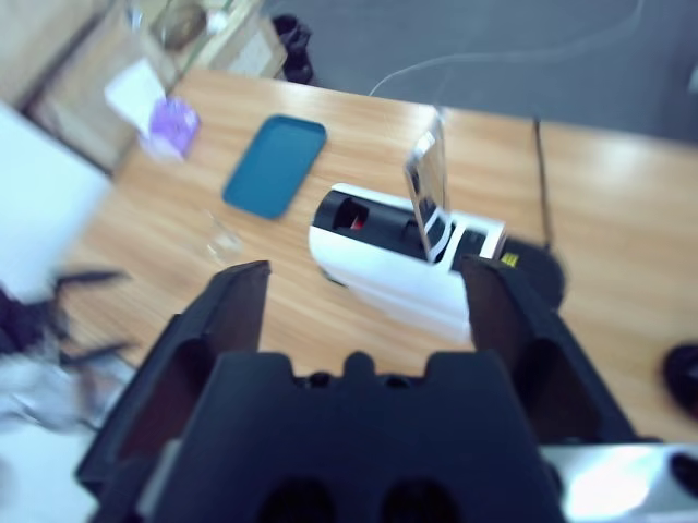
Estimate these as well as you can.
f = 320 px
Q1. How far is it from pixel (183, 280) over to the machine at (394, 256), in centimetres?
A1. 51.6

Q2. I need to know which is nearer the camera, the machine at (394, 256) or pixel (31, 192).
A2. machine at (394, 256)

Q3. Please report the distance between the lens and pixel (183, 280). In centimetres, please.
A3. 65.6

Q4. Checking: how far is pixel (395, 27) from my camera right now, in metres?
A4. 1.835

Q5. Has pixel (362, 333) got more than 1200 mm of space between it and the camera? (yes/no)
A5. no

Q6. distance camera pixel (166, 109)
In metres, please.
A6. 0.739

